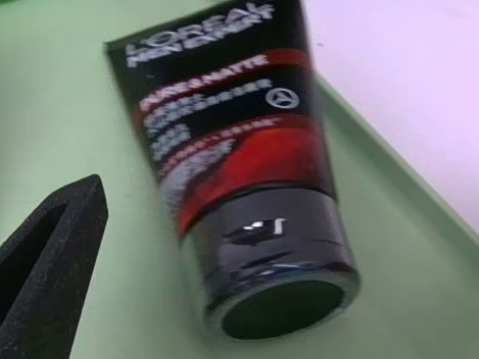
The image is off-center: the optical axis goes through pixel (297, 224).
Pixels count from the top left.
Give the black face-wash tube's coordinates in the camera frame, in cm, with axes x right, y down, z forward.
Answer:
(-2.8, -5.2, 22.0)
